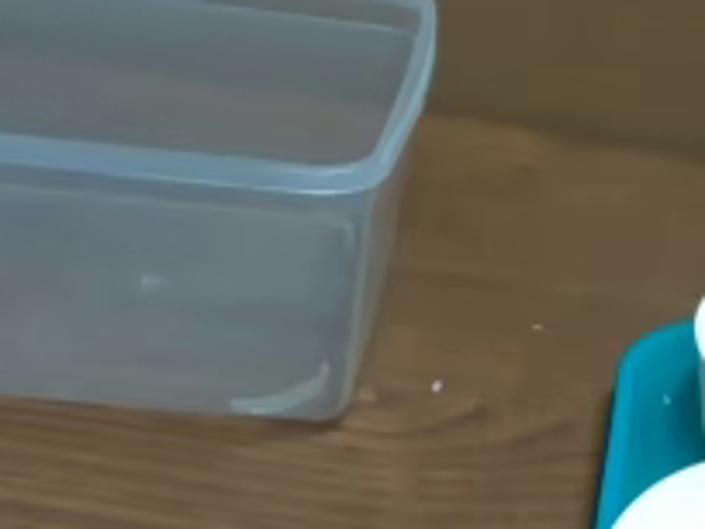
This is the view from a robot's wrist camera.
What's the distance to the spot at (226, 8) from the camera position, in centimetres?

47.4

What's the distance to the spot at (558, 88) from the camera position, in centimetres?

61.4

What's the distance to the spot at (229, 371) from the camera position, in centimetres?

38.2

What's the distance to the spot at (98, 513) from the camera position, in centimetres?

35.5

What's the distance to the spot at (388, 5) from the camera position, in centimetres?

45.9

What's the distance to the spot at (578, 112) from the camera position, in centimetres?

61.6

